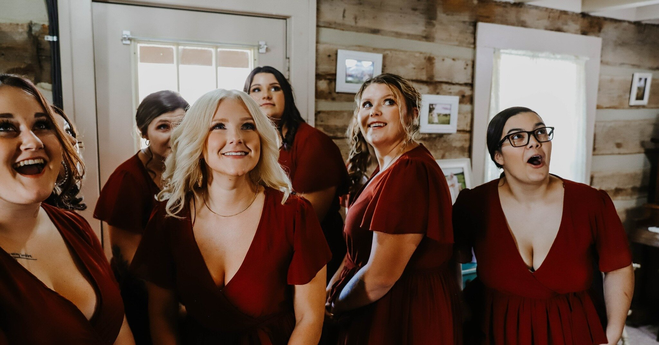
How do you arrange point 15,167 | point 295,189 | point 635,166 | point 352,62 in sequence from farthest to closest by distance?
point 635,166 > point 352,62 > point 295,189 > point 15,167

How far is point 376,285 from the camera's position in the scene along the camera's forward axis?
1539 mm

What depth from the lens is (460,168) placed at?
318cm

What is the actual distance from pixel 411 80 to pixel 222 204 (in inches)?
79.6

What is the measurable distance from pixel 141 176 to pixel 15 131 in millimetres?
780

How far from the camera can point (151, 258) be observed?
1299 mm

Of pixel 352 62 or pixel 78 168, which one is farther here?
pixel 352 62

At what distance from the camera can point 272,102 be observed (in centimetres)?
213

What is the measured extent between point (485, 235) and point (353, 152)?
0.84 m

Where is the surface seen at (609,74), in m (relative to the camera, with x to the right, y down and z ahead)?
(2.49, -0.87, 3.73)

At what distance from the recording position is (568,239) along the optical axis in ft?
4.94

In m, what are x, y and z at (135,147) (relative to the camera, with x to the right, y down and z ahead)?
(-1.05, -0.14, 2.27)

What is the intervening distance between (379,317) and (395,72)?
1822 mm

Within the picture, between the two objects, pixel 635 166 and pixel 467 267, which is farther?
pixel 635 166

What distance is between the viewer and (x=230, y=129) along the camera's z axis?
4.24 feet

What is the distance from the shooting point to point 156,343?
4.39ft

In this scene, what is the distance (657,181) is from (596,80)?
107cm

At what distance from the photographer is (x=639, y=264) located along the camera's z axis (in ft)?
12.1

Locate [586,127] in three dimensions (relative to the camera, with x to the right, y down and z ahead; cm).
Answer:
(220, -39, 359)

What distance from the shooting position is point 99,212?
1708 mm

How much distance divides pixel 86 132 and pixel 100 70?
329 millimetres

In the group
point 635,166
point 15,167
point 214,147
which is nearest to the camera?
point 15,167
